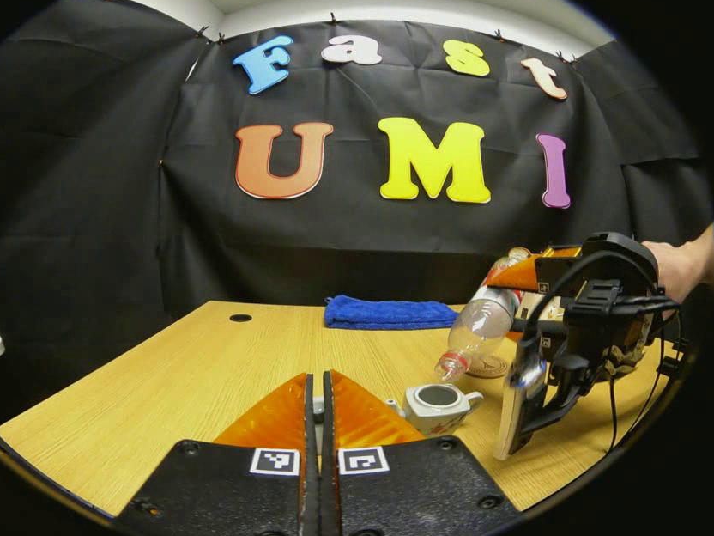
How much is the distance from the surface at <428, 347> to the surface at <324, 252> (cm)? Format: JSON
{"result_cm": 39.4}
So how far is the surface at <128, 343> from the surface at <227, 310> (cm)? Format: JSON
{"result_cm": 35.4}
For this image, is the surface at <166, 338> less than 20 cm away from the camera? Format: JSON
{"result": false}
